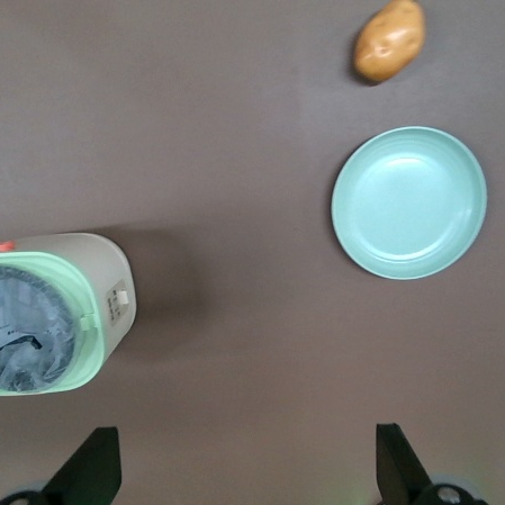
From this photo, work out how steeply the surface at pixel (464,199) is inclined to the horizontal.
17 degrees
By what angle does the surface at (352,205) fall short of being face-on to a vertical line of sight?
17 degrees
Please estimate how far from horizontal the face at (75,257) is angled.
86 degrees
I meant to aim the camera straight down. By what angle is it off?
13 degrees
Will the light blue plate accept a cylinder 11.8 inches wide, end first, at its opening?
nope
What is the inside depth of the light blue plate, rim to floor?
0.6 inches
